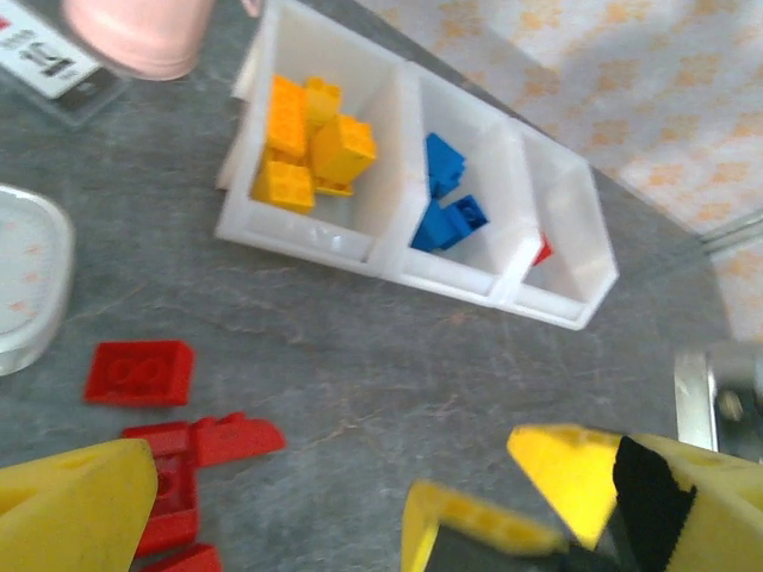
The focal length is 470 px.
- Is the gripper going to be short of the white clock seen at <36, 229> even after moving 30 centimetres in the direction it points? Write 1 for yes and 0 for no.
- 0
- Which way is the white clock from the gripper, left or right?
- left
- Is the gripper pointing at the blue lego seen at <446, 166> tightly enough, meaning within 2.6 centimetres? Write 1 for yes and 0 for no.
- 0
